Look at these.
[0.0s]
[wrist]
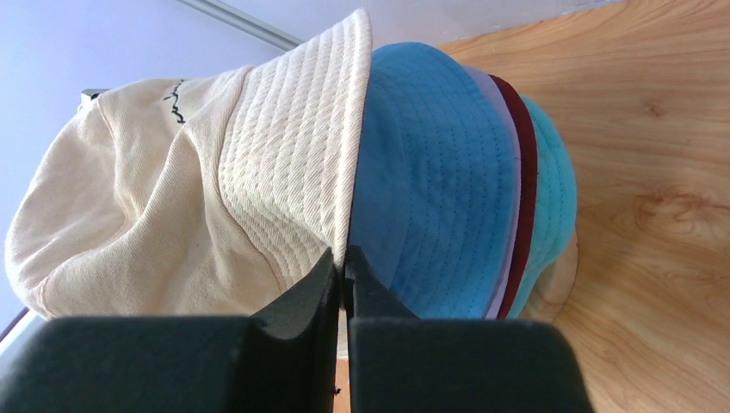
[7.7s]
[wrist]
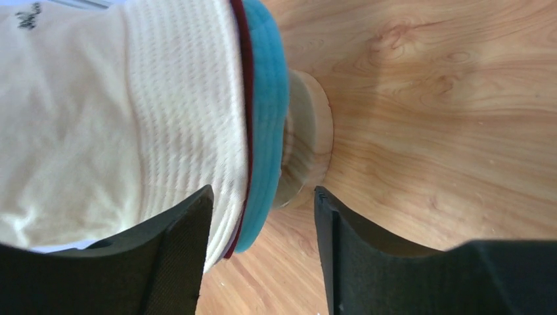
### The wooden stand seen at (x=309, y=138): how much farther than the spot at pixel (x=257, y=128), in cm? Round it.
roughly 9 centimetres

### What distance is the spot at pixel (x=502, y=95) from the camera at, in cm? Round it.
roughly 15 centimetres

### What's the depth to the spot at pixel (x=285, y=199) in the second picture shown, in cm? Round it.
roughly 28 centimetres

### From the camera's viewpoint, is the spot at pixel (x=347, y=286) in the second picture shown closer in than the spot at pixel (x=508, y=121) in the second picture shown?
yep

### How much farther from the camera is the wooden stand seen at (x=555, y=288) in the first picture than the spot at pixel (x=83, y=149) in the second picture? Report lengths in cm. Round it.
12 centimetres

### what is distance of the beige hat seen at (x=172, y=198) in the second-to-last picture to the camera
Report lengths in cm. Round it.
roughly 16 centimetres

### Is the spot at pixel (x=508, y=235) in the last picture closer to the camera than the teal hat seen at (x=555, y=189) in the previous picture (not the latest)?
yep

